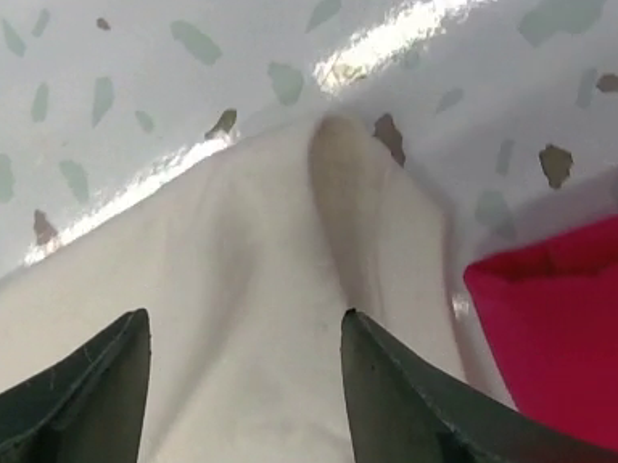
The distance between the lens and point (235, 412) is 9.4 in.
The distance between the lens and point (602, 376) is 7.5 in.
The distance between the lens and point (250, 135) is 8.2 in.
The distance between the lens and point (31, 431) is 2.9 in.
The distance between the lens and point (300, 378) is 9.0 in.
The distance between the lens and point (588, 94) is 7.1 in.
